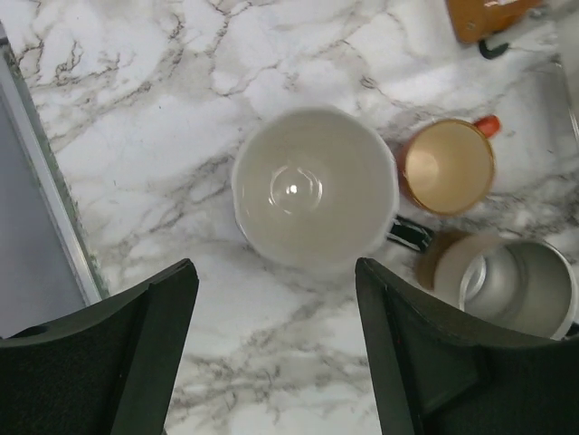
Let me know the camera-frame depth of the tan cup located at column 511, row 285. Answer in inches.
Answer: 10.7 in
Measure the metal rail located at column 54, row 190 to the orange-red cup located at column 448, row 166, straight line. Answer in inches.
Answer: 12.1 in
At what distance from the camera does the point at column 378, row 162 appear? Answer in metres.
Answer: 0.178 m
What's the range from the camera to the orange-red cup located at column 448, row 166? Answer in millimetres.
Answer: 271 mm
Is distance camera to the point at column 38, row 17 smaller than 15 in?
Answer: yes
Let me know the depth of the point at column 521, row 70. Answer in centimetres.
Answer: 29.1 cm
